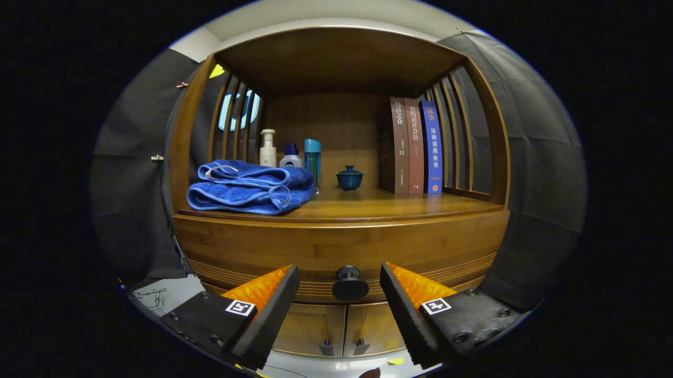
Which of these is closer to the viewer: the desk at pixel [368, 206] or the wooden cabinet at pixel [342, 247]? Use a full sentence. In this photo, of the desk at pixel [368, 206] and the wooden cabinet at pixel [342, 247], the one closer to the camera is the wooden cabinet.
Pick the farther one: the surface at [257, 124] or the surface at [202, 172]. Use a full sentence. In this photo, of the surface at [257, 124] and the surface at [202, 172], the more distant one is the surface at [257, 124].
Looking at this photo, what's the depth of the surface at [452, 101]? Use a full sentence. The range from the camera to the surface at [452, 101] is 301 mm.
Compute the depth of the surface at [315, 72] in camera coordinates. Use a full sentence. The surface at [315, 72] sits 336 mm from the camera.
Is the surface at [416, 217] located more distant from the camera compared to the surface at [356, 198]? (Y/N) N.
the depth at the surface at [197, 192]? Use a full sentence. The range from the camera to the surface at [197, 192] is 188 mm.
